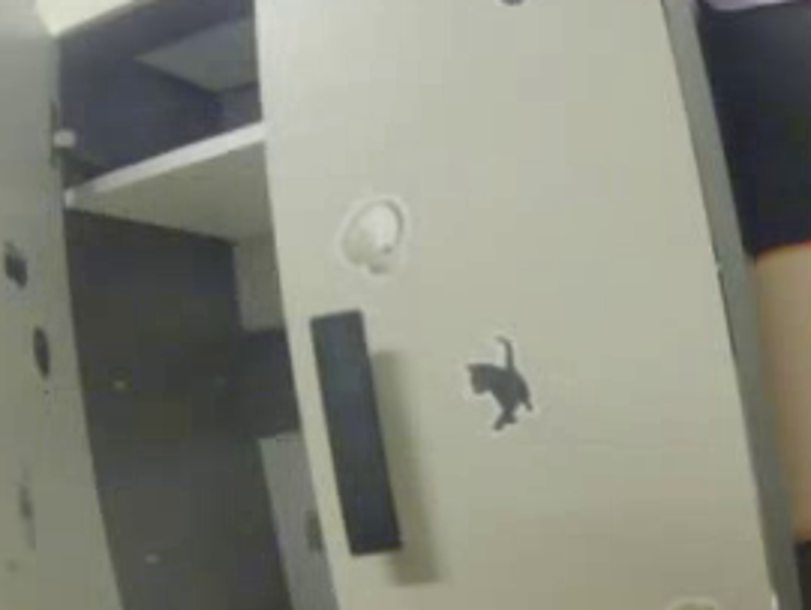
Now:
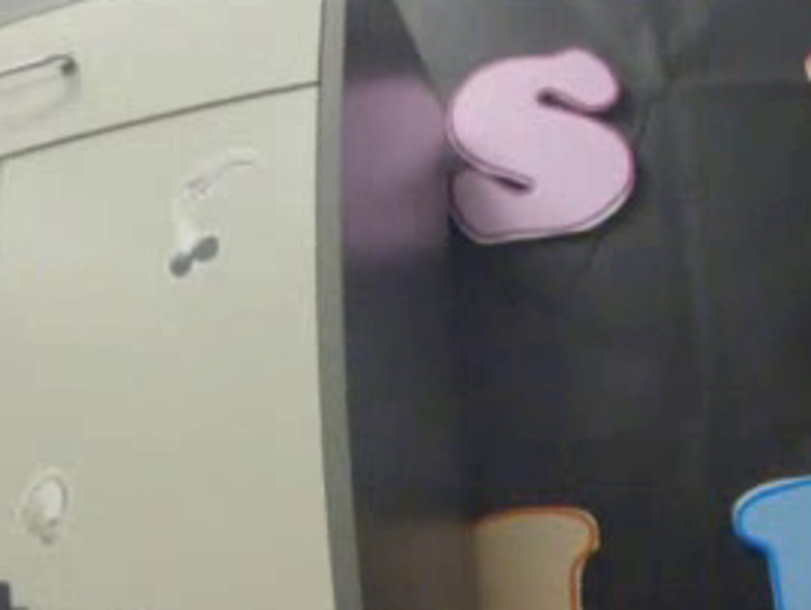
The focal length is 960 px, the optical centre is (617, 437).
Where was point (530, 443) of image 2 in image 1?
[792, 187]
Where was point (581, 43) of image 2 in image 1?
out of view
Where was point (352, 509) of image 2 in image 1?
[732, 211]
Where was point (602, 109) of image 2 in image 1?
out of view
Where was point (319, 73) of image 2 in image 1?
out of view
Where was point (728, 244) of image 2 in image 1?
out of view
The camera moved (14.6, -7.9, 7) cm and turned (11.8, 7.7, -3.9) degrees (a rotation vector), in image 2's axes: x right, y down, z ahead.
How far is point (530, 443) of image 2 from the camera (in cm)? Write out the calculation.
Same point in image 1: (792, 187)
Lens distortion: too large to triangulate
Depth by eye ≈ 88.8 cm
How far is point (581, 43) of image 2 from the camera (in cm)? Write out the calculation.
Same point in image 1: out of view, so can't triangulate
Depth by eye ≈ 97.0 cm
